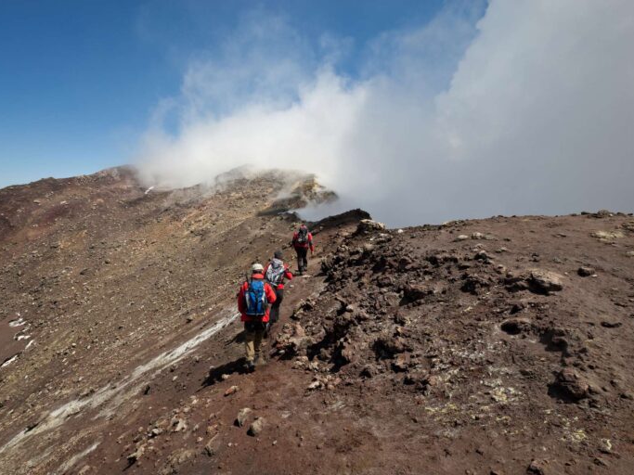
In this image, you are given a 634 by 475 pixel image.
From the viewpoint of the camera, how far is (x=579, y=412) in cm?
485

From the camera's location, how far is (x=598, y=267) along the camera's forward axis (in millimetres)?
8222

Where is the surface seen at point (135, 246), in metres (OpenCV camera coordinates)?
(-17.73, 0.87, 35.01)

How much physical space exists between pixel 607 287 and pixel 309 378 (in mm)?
6273

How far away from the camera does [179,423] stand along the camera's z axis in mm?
6887

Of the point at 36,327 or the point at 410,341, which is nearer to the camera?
the point at 410,341

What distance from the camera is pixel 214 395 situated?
7629 millimetres

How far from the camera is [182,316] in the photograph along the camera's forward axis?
58.2ft

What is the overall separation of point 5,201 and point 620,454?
2332 inches

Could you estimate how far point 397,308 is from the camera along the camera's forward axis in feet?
28.5

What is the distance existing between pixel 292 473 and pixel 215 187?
146ft

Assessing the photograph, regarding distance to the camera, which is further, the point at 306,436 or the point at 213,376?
the point at 213,376

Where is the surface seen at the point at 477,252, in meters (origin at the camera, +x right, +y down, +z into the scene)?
(4.14, 0.40, 9.51)

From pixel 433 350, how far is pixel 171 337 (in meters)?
11.9

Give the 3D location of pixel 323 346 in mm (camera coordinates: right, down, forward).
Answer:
(146, 2563, 8531)

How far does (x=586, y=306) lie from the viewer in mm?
6799

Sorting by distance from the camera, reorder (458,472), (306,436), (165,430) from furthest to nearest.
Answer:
(165,430), (306,436), (458,472)

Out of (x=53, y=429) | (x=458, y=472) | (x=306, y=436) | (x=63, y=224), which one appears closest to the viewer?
(x=458, y=472)

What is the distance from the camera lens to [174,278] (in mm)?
25069

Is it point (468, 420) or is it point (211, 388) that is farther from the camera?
point (211, 388)

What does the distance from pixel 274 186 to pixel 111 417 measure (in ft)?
116

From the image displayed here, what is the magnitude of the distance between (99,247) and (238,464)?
1439 inches

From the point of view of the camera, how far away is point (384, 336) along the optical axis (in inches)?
303
